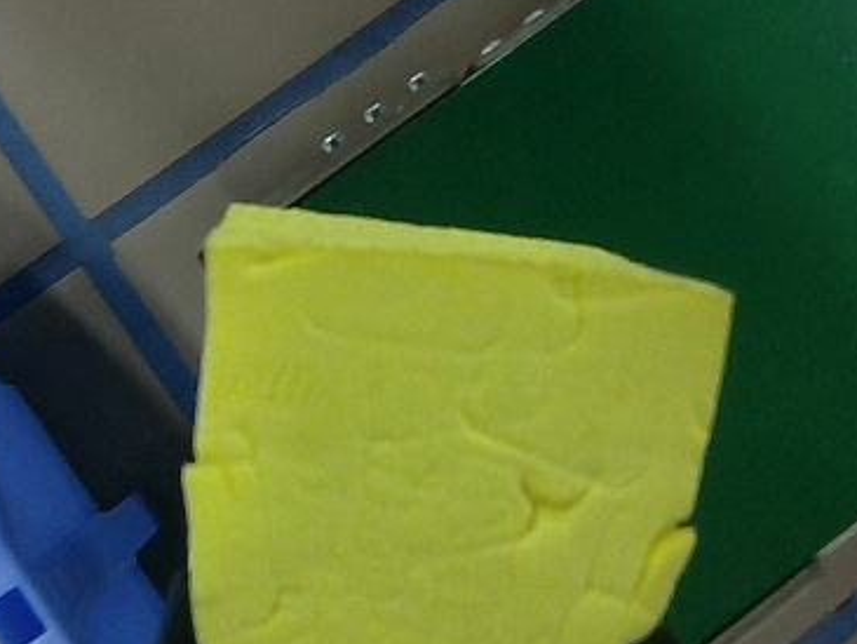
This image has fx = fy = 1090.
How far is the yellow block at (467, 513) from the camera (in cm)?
11.9
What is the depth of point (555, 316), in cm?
11.6
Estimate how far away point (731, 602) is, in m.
0.265
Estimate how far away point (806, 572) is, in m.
0.266
